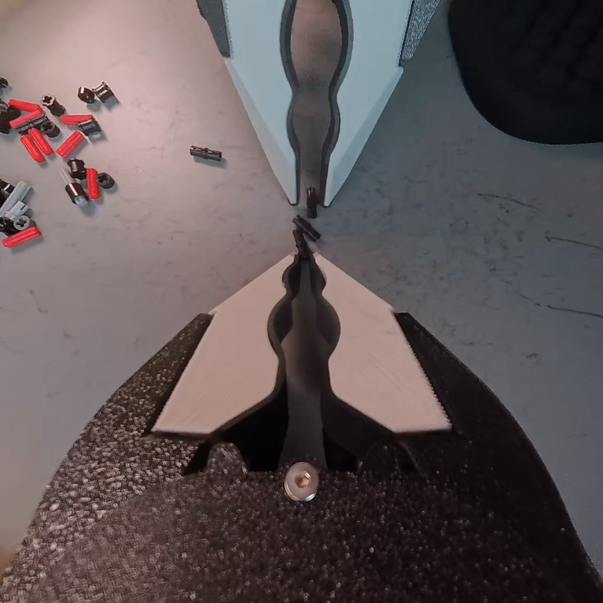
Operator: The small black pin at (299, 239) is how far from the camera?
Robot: 6.0 in
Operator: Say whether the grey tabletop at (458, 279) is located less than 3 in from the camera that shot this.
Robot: nope
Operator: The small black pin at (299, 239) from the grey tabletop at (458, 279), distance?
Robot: 3.3 in
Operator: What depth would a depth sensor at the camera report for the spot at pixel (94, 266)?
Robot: 6.1 in
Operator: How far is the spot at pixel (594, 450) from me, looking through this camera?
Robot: 5.5 in
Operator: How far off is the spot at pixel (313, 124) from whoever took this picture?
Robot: 6.6 in
